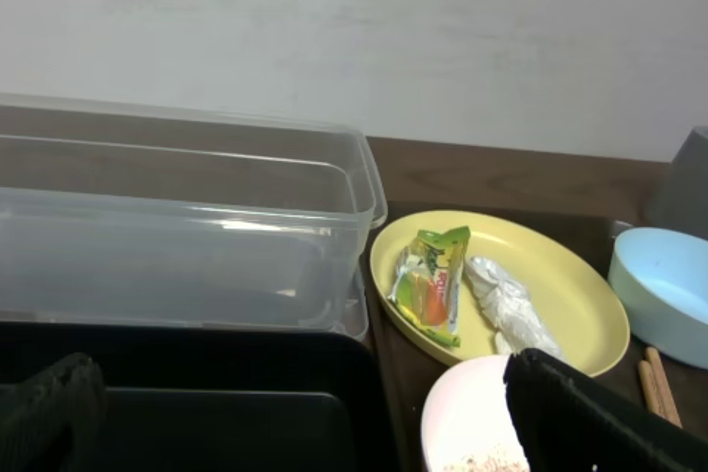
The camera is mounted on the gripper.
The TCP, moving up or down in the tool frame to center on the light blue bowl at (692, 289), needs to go 15.6 cm down.
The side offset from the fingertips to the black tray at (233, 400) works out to 3.8 cm to the left.
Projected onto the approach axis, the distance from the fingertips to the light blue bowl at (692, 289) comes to 24.5 cm.
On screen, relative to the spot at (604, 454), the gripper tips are higher.
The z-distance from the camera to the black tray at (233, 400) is 27.3 cm.
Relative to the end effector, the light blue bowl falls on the right.
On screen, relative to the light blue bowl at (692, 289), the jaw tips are lower.
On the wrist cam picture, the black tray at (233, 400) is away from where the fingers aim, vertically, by 14.7 cm down.
